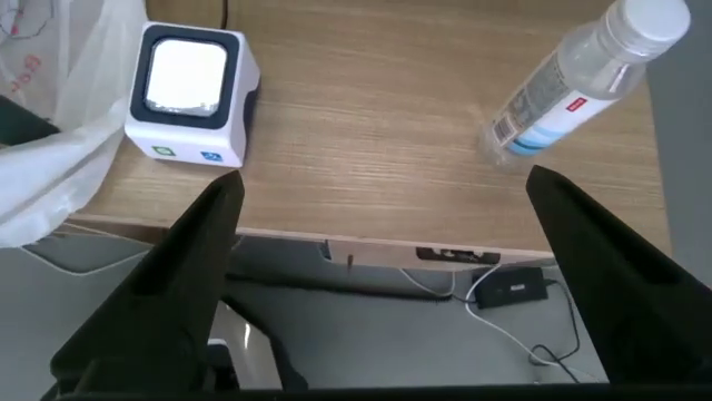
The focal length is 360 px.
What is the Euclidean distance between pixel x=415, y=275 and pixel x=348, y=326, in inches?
9.8 inches

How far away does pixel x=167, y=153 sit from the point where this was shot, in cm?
33.6 centimetres

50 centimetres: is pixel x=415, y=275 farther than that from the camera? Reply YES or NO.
YES

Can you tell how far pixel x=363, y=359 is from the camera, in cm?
102.2 centimetres

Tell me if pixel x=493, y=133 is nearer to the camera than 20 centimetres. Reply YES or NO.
NO

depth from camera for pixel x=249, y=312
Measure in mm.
1029 millimetres

